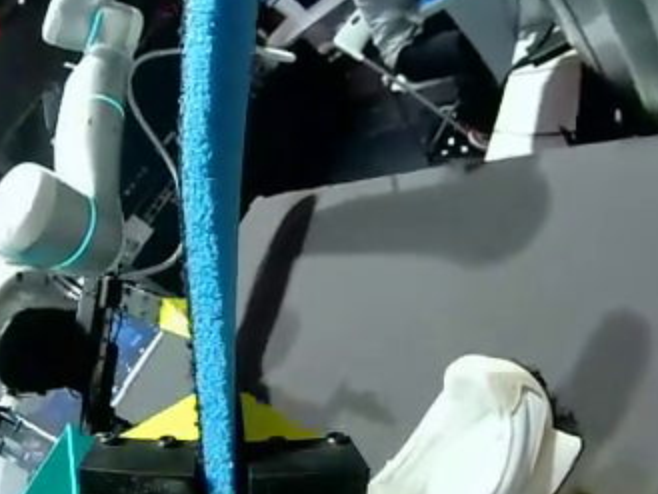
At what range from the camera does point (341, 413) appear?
0.42 m

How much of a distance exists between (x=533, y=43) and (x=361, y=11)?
75.5 cm

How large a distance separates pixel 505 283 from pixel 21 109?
2.31 m

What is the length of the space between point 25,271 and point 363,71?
3.12 meters

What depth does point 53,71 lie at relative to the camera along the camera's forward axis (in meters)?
1.77

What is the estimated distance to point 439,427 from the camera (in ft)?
0.80

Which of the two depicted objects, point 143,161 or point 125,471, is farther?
point 143,161

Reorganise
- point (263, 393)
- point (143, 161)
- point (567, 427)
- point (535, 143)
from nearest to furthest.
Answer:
point (567, 427) → point (263, 393) → point (535, 143) → point (143, 161)

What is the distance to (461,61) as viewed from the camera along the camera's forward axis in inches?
49.97

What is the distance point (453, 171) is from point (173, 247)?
1.99 m

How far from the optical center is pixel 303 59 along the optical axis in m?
2.73

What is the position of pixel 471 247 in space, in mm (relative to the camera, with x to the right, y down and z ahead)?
(154, 0, 440)

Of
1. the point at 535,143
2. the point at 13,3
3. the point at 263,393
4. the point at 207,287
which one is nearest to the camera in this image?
the point at 207,287

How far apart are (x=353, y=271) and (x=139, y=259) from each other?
191.9 centimetres

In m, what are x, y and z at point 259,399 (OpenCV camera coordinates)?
(-0.087, 0.201, 0.529)

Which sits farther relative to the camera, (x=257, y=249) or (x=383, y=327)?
(x=257, y=249)

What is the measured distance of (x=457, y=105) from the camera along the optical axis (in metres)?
1.54

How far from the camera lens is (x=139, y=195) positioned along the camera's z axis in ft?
7.24

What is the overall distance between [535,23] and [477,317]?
0.94 m

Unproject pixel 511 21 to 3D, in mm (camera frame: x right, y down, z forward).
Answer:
(525, -594, 959)

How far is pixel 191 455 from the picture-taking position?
79 millimetres

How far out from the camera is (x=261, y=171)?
249.5 cm

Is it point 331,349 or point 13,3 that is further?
point 13,3
